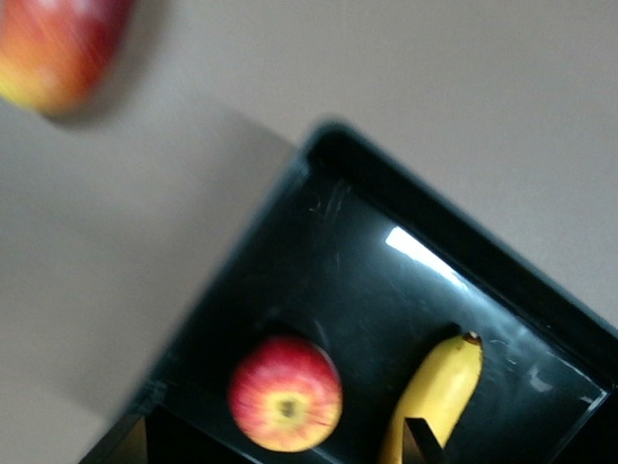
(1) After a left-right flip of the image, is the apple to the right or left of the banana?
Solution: right
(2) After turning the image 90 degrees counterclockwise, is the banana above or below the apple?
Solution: above
